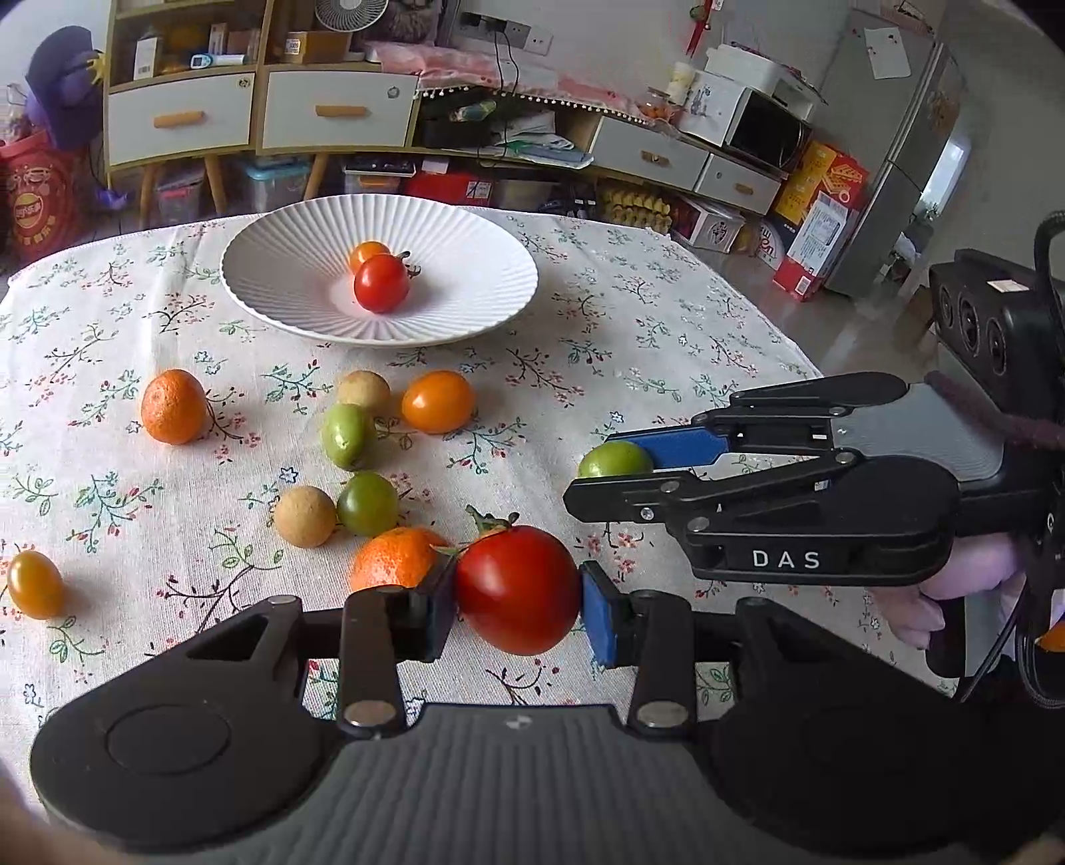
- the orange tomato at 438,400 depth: 10 inches
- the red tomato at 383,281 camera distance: 11 inches
